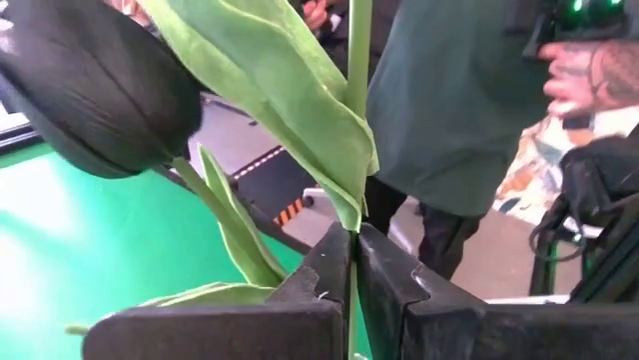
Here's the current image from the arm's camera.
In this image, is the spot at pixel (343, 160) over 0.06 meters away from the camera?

yes

